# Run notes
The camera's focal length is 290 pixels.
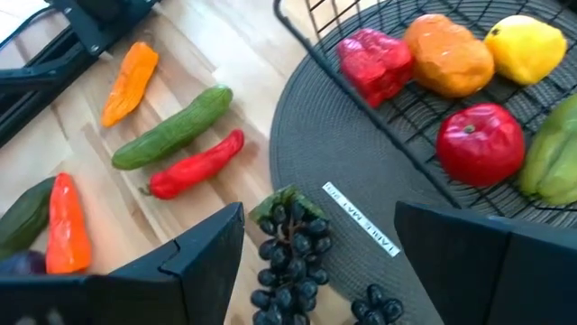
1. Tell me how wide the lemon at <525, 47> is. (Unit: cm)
6.6
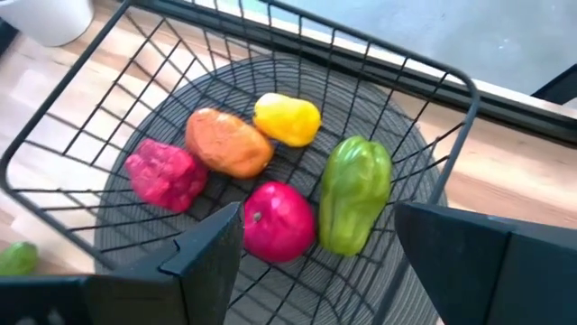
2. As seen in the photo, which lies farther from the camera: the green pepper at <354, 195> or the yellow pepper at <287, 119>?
yellow pepper
